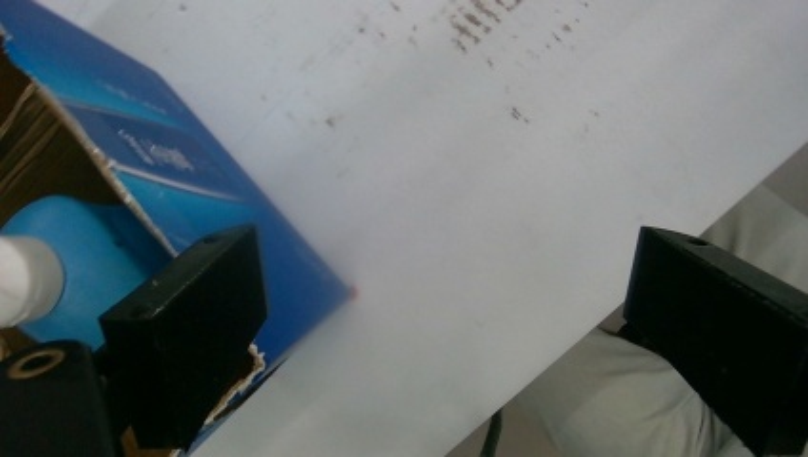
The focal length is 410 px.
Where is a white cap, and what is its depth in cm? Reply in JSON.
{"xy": [23, 277], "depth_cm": 14.1}
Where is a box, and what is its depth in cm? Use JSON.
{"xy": [180, 179], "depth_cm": 21.7}
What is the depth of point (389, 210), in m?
0.321
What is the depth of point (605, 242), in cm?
31.2
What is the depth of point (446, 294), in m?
0.320
